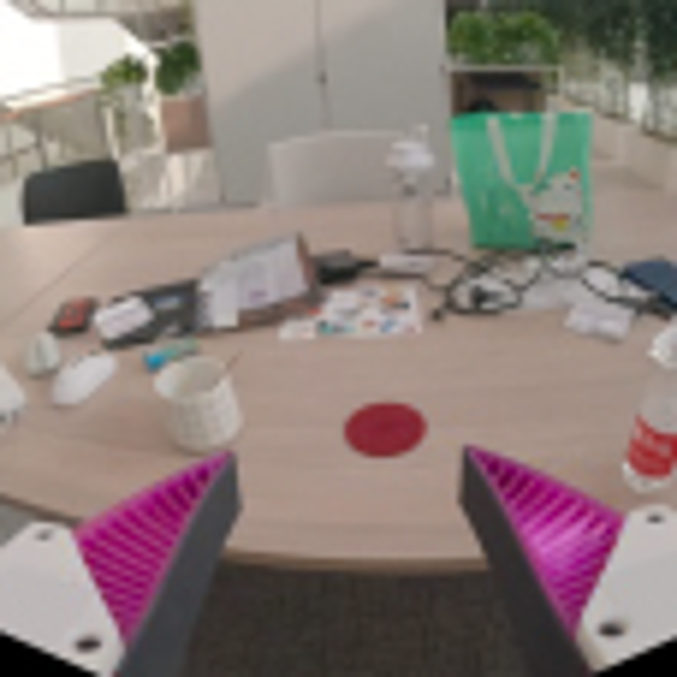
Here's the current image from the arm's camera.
The range from the camera to the spot at (353, 187) is 133 cm.
The bottle at (668, 394) is at a depth of 39 cm.
Looking at the teal green container at (525, 169) and the white cabinet at (323, 50), the one further back is the white cabinet.
